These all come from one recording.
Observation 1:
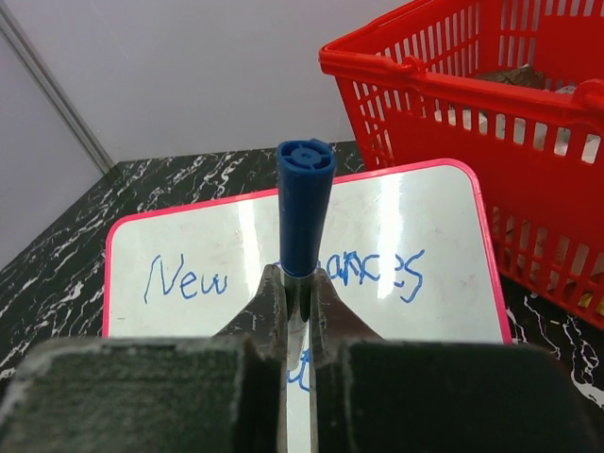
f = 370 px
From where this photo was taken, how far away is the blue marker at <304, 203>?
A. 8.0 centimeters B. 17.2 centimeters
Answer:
A
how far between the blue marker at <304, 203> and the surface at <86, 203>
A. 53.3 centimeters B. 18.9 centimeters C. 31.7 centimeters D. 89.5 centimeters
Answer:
D
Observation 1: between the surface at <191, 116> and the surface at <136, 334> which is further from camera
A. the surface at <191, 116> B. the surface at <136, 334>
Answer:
A
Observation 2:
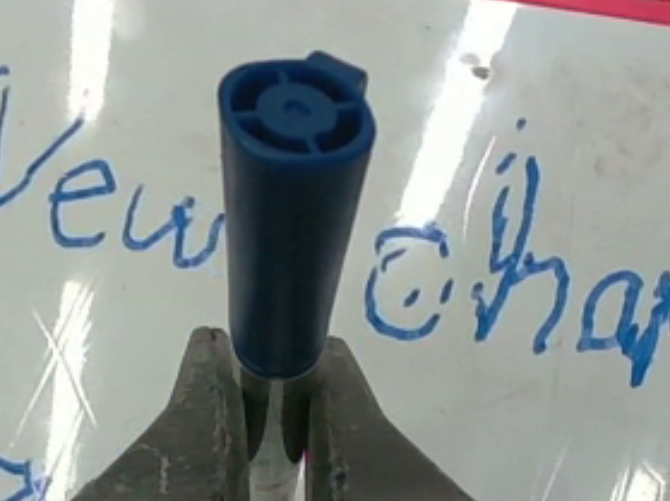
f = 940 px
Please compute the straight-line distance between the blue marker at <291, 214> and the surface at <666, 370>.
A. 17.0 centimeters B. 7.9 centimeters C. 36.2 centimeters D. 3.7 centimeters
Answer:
A
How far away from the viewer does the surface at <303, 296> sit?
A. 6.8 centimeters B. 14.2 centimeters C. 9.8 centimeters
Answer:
C
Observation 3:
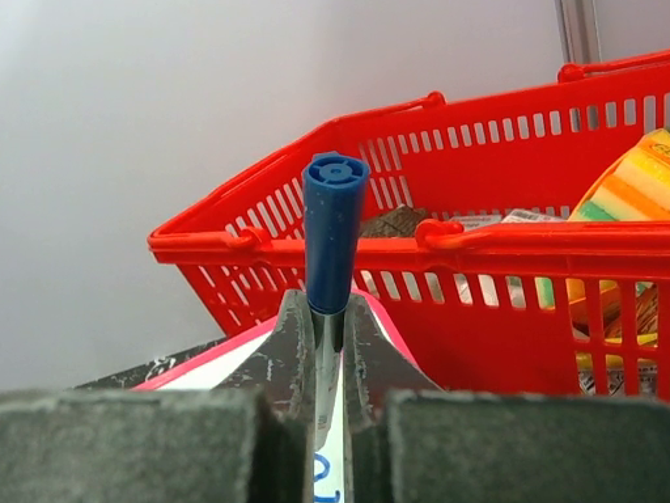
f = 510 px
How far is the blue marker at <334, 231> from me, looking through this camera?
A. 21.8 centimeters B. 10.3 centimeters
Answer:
B
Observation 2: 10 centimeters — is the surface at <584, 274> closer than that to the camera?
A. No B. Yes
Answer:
A
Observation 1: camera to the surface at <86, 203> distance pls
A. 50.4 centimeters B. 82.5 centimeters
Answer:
B
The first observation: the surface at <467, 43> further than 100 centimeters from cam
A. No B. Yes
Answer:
A
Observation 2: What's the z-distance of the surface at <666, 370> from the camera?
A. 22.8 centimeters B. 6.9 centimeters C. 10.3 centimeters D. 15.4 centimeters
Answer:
A
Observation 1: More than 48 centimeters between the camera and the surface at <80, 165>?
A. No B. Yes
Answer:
B
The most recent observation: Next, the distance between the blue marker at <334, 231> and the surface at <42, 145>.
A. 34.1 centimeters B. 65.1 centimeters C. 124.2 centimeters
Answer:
B
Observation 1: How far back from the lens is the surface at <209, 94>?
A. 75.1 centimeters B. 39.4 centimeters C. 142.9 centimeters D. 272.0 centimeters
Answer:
A
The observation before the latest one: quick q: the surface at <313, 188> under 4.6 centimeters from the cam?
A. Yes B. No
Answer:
B
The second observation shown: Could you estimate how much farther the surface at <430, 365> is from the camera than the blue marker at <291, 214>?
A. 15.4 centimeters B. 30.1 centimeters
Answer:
A
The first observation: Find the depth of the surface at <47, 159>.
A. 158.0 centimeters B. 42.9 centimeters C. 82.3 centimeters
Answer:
C
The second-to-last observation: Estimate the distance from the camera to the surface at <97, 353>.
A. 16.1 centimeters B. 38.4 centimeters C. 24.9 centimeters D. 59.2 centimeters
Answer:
C
